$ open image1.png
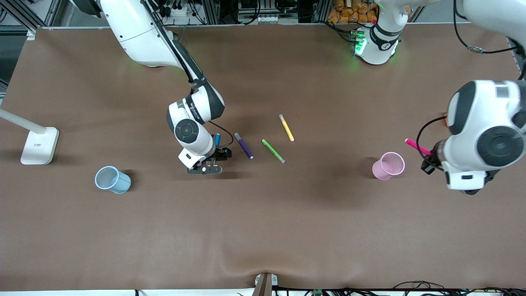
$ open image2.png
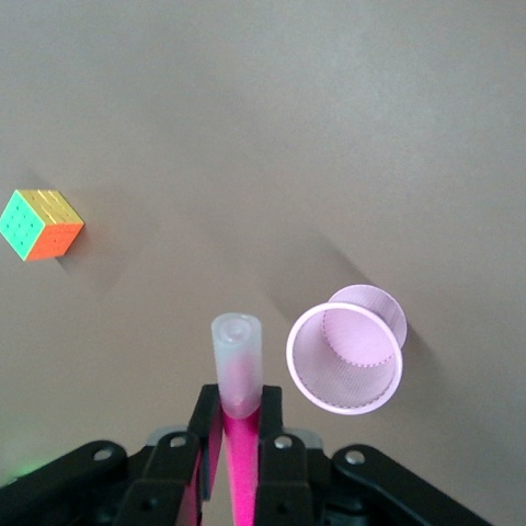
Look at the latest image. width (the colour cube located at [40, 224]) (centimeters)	8
